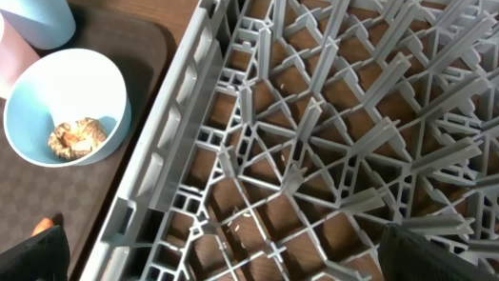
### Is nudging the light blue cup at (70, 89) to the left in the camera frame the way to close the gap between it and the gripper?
No

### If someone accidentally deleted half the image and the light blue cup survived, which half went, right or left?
Right

